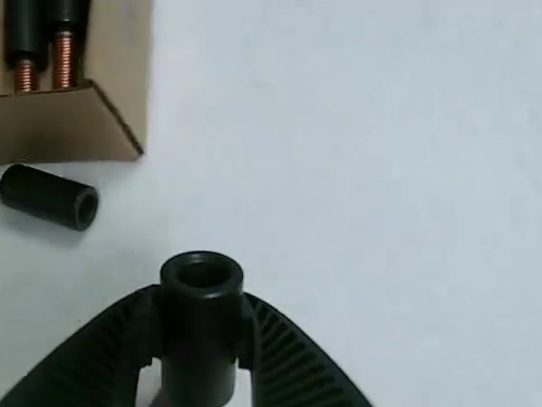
[request] Would you mind estimating how wide the loose sleeve located at <50, 197> is? Answer in cm.
[reply] 1.7 centimetres
[request] Along its longest axis, how long is the loose sleeve located at <50, 197>? Answer in cm.
[reply] 3.9 centimetres
[request] what depth is the white worktop at
Answer in cm.
[reply] 18.9 centimetres
[request] From the camera, how far is the black sleeve located at <203, 334>? Answer in cm.
[reply] 12.2 centimetres
[request] How far away from the viewer does the loose sleeve located at <50, 197> sit? Answer in cm.
[reply] 19.0 centimetres
